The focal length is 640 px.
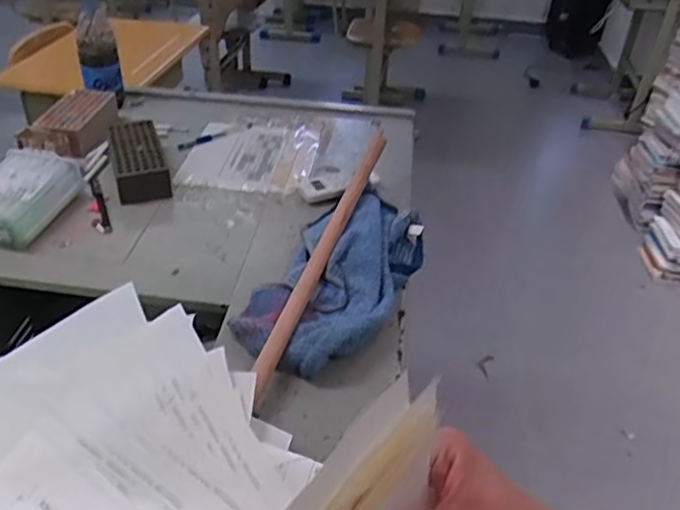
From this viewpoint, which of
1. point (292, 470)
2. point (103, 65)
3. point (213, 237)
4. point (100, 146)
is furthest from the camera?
point (103, 65)

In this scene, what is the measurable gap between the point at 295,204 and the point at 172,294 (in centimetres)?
27.1

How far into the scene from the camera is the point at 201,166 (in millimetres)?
1119

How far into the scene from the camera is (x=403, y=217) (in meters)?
0.915

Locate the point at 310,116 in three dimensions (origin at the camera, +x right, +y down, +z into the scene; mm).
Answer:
(-59, -275, 1264)

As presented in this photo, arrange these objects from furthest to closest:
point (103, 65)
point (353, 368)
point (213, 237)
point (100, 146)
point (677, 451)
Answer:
point (677, 451) > point (103, 65) > point (100, 146) > point (213, 237) > point (353, 368)

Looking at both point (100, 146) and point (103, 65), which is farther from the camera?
point (103, 65)

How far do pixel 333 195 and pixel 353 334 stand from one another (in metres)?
0.363

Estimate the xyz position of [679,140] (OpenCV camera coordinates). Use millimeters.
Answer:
(1357, -457, 2609)

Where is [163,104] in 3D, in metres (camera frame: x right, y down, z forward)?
(-0.357, -0.304, 1.270)

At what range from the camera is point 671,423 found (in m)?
1.912

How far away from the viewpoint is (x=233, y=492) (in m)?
0.545

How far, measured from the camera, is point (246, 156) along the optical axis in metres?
1.116

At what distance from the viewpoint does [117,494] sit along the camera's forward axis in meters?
0.562

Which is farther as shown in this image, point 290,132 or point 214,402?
point 290,132

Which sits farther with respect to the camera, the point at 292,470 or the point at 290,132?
the point at 290,132

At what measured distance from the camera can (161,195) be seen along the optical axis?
98.0cm

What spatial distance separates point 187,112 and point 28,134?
322 mm

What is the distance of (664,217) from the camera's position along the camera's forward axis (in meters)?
2.624

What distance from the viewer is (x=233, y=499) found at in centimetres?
54.2

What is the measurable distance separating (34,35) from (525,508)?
6.425ft

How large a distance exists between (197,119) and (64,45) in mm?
660

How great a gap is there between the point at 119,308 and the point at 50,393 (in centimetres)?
10.8
